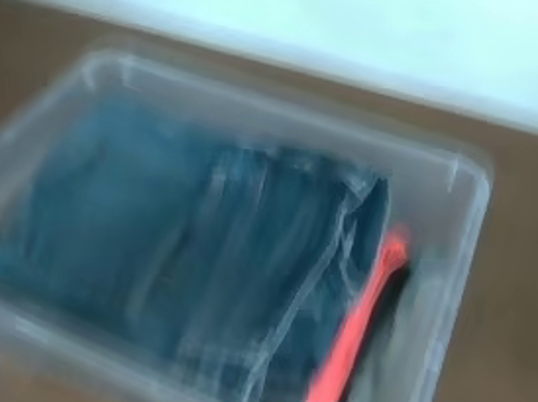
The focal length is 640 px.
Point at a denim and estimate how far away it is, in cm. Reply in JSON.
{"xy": [191, 234], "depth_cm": 50.5}
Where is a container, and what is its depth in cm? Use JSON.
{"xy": [436, 171], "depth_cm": 54.8}
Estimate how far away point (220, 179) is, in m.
0.55
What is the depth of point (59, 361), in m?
0.43
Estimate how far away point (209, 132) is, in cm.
58.0
